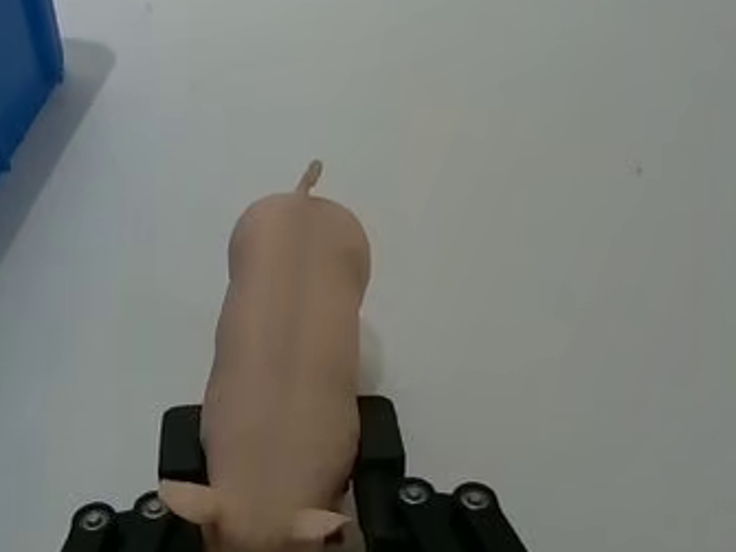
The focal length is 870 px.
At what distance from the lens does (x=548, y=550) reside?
7.33 inches

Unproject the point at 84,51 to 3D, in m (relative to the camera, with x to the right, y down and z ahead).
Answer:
(-0.102, -0.081, 0.299)

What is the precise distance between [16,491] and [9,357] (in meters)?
0.037

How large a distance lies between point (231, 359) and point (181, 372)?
48 mm

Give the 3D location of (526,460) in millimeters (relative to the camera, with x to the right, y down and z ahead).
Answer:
(34, 40, 200)

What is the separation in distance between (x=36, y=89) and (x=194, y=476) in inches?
6.45

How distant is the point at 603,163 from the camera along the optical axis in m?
0.271

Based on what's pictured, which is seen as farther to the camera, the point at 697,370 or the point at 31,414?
the point at 697,370

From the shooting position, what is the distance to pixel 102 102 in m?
0.278

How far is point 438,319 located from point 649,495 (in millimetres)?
62

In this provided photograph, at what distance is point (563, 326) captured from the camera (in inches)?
8.92

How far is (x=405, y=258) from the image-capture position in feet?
0.786

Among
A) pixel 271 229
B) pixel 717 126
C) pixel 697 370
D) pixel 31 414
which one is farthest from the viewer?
pixel 717 126

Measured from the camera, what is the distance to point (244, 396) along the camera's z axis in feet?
0.524

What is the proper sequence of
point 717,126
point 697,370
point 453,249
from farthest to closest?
point 717,126, point 453,249, point 697,370

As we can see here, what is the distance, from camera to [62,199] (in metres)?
0.245

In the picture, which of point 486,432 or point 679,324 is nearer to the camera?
point 486,432

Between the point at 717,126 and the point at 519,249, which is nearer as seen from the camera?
the point at 519,249

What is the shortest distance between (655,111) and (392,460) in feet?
0.586

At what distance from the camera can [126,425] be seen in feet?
0.646

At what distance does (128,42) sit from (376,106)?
9.6 cm

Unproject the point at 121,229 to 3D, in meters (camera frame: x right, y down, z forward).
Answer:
(-0.070, -0.013, 0.239)

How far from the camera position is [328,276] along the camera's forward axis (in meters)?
0.173
